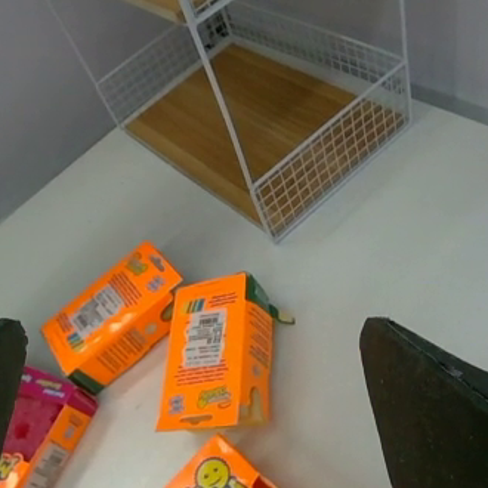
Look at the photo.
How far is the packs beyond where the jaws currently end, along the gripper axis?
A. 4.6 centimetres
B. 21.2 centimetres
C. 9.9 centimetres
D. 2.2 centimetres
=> B
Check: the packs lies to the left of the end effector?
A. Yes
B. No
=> A
